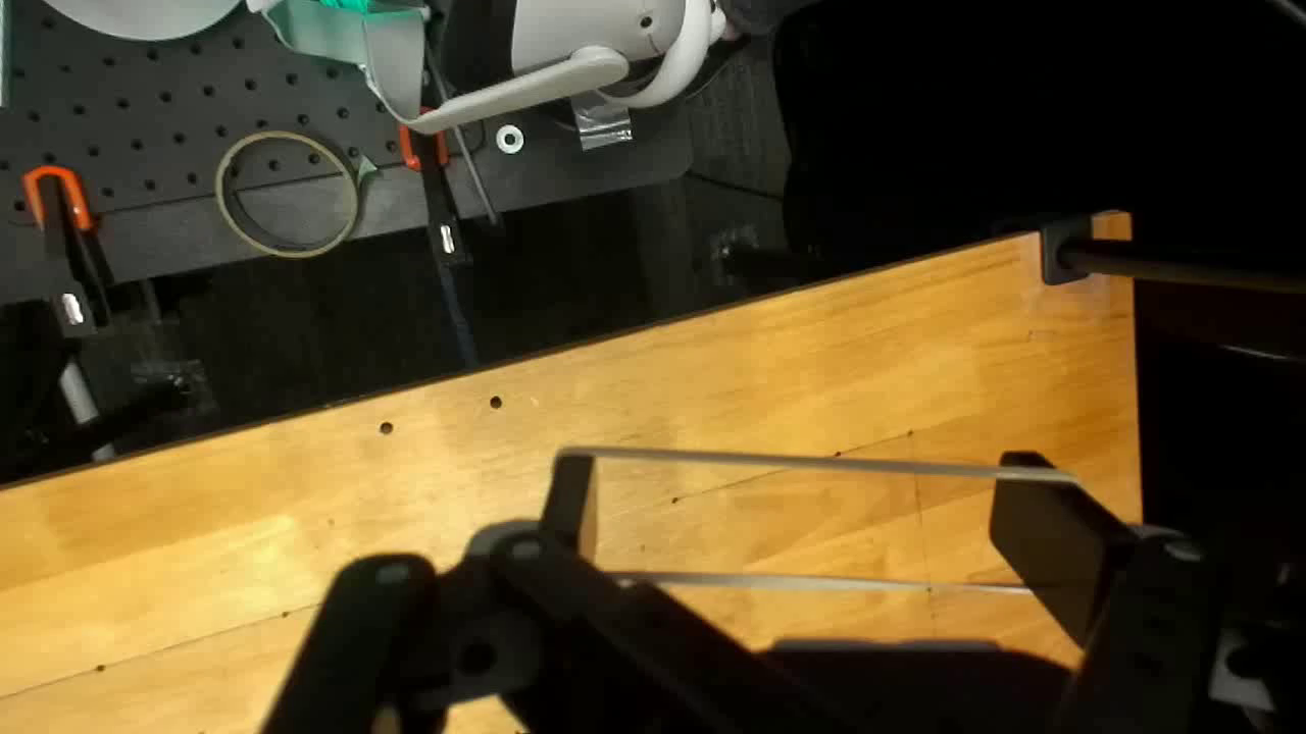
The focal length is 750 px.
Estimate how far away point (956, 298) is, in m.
0.615
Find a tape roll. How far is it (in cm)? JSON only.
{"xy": [247, 227], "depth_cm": 50.9}
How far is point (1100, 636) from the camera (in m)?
0.089
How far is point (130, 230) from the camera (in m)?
0.496
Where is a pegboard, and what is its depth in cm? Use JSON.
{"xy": [129, 110], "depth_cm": 48.0}
